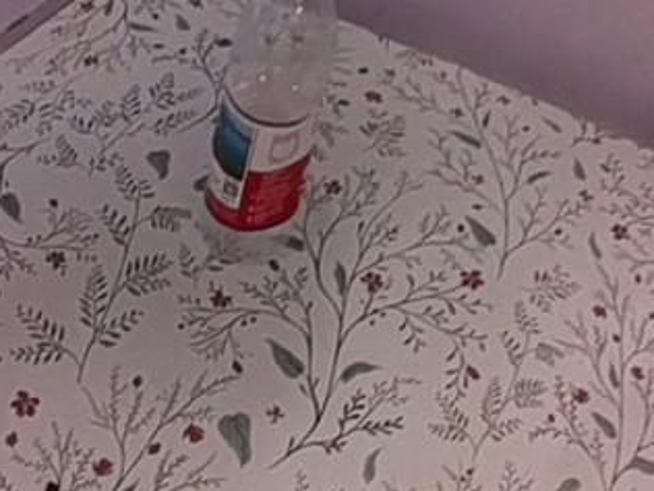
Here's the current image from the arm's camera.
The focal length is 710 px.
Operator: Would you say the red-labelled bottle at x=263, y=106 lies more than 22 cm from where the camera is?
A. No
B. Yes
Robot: B. Yes
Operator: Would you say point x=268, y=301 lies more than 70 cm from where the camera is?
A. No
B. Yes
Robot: A. No
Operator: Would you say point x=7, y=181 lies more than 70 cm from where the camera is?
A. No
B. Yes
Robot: A. No
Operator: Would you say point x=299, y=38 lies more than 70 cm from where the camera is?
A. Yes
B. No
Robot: B. No
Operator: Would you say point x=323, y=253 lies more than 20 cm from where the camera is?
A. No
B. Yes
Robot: B. Yes
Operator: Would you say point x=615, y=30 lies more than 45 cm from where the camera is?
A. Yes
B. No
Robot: A. Yes
